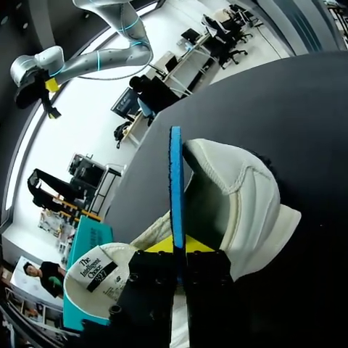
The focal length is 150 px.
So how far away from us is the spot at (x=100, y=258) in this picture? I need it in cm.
10.6 cm
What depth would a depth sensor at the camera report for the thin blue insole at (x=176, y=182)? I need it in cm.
9.1 cm
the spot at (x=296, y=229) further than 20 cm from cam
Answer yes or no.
no
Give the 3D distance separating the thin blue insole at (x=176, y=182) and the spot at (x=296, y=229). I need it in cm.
12.7 cm
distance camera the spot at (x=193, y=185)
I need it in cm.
13.2 cm
